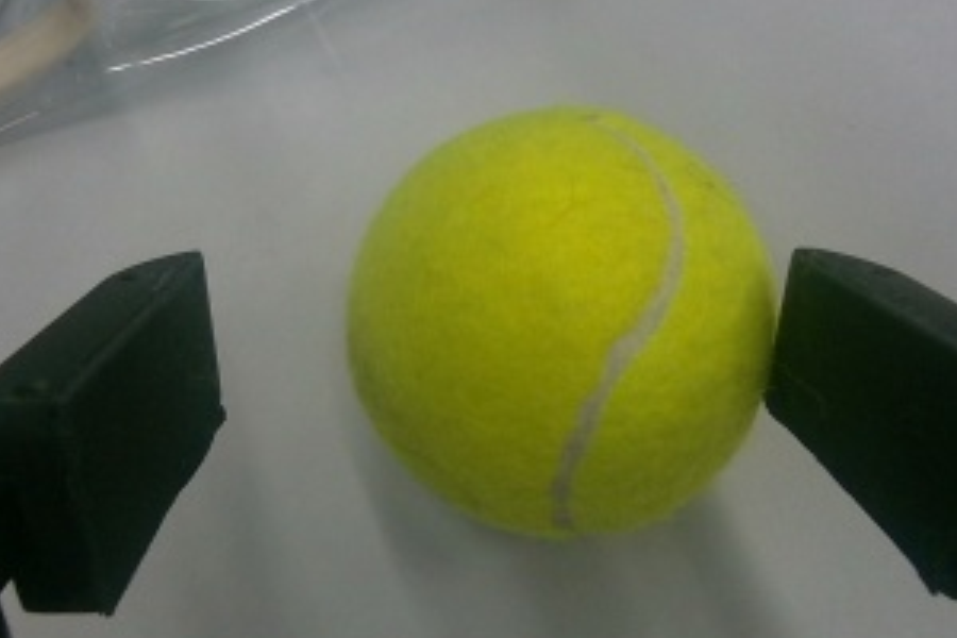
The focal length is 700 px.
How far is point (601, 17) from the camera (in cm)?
17.4
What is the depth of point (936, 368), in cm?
7.4
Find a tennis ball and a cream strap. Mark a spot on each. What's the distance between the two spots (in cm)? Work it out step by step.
Tennis ball: pixel (563, 304), depth: about 8.7 cm
Cream strap: pixel (36, 46), depth: about 15.7 cm
Difference across the image: about 12.3 cm
Depth difference = 15.7 - 8.7 = 7.0 cm
Straight-line distance = sqrt(difference across the image^2 + depth difference^2) = sqrt(12.3^2 + 7.0^2) = 14.2 cm
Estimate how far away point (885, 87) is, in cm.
16.1
